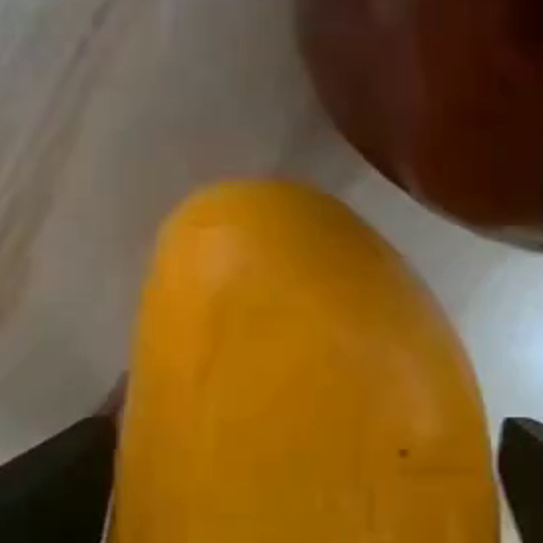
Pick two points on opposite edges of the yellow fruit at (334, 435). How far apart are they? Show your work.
Physical size: about 4.9 cm
Endpoints: (122, 435), (486, 435)
Apparent size = 486 - 122 = 364 px
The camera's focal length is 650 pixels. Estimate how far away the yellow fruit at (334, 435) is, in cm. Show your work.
Depth = focal length * physical size / apparent size = 650 * 4.9 / 364 = 8.8 cm
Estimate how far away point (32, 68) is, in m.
0.085
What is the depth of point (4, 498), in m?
0.075
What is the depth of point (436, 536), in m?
0.083
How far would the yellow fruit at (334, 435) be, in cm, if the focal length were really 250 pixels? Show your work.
Depth = focal length * physical size / apparent size = 250 * 4.9 / 364 = 3.4 cm
